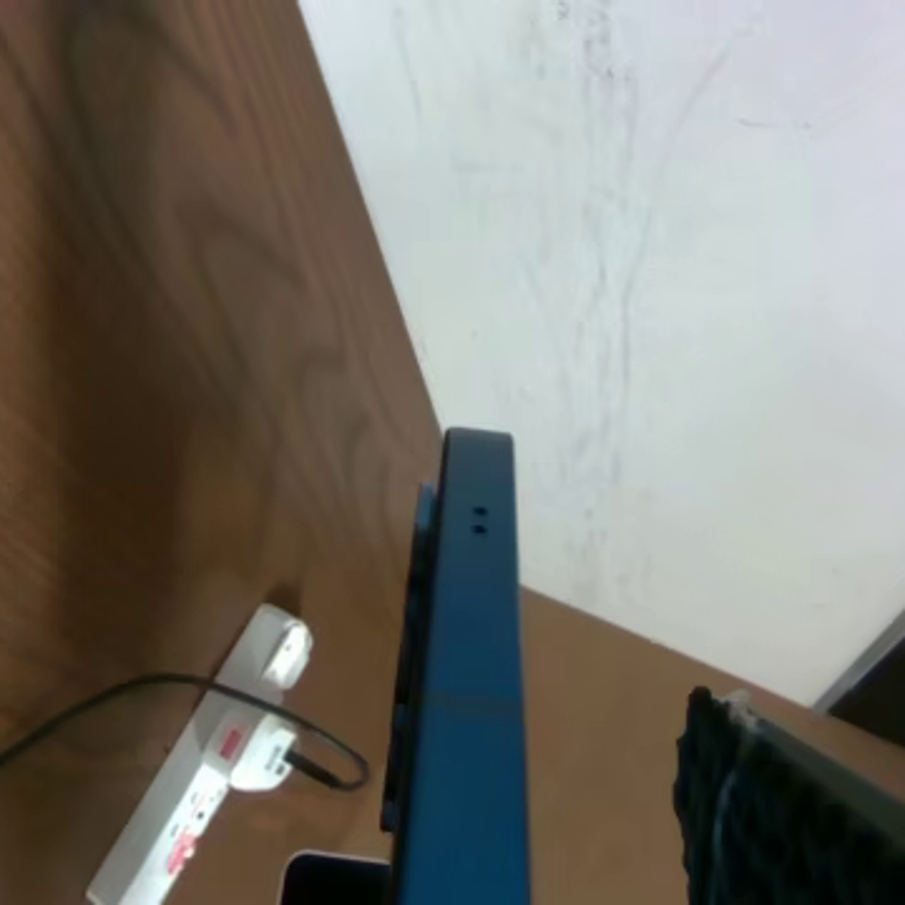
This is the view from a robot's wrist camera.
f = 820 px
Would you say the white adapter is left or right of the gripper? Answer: Compared with the jaws, the white adapter is off to the left.
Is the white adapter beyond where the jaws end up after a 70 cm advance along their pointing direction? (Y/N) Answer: N
